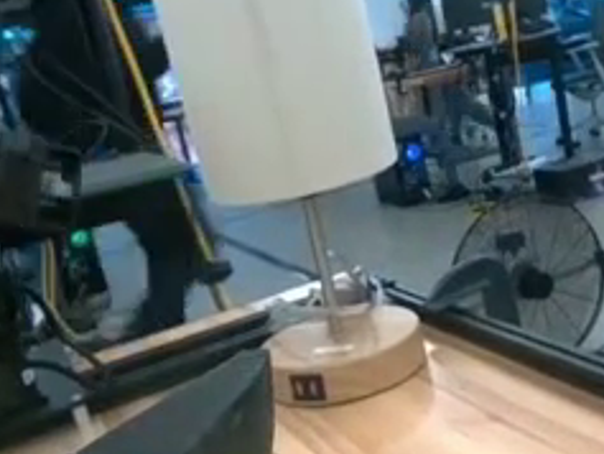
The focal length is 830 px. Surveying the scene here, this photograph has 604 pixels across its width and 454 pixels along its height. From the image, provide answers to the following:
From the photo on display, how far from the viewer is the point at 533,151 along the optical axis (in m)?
5.03

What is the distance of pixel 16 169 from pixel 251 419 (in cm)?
48.5

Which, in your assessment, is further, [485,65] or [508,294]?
[485,65]

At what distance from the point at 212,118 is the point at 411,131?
455.2 centimetres

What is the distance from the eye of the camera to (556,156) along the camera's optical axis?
485.1 centimetres

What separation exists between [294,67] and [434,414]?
0.875 ft

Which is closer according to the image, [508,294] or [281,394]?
[281,394]

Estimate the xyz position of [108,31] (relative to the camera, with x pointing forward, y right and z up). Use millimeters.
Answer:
(1769, -386, 397)

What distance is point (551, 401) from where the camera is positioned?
56.3cm

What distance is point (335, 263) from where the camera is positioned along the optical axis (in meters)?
0.73

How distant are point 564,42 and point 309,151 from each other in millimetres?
4377

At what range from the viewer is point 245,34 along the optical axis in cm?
58.4

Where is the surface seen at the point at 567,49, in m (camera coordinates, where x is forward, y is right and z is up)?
(4.665, 1.542, 1.031)

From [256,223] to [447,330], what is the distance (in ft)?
14.49

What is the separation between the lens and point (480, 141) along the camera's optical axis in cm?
518.3

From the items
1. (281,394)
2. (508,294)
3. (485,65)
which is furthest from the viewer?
(485,65)

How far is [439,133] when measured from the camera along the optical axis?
5.11m

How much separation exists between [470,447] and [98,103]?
1.44m

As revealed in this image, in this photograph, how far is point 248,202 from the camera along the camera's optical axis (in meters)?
0.63

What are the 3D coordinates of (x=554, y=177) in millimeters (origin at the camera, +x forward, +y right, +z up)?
(4489, 1411, 279)

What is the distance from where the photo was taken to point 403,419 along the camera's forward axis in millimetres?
594

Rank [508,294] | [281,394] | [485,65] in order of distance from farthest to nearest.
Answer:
1. [485,65]
2. [508,294]
3. [281,394]
